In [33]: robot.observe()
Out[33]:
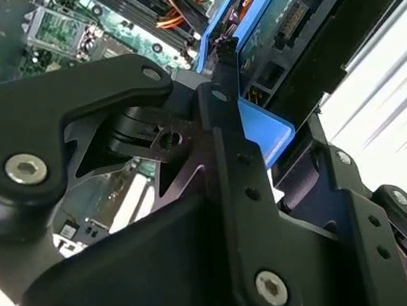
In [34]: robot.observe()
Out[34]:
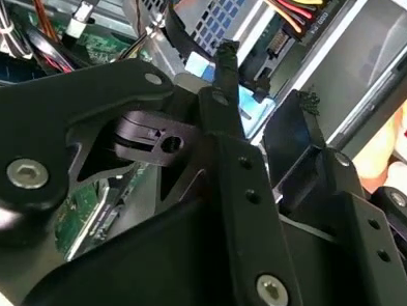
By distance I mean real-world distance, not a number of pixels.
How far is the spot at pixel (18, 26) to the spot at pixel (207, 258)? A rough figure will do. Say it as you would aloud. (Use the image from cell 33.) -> Four hundred thirty-three millimetres.
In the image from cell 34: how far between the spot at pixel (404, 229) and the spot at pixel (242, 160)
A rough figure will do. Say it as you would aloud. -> Fifty-three millimetres.
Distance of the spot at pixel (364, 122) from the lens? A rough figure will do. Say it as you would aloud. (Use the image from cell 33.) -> Four hundred seventy-nine millimetres.
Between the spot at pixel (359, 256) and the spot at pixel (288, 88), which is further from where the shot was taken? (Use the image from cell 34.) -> The spot at pixel (288, 88).
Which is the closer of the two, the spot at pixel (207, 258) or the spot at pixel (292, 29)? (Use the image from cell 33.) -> The spot at pixel (207, 258).
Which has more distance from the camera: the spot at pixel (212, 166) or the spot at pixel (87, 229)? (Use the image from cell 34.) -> The spot at pixel (87, 229).
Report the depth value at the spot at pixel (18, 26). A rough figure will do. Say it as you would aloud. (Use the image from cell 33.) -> Four hundred thirty millimetres.
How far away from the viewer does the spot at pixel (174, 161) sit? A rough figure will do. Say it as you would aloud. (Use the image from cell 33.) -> One hundred twelve millimetres.
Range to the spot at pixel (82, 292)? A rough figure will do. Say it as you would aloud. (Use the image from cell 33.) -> Fifty-nine millimetres.
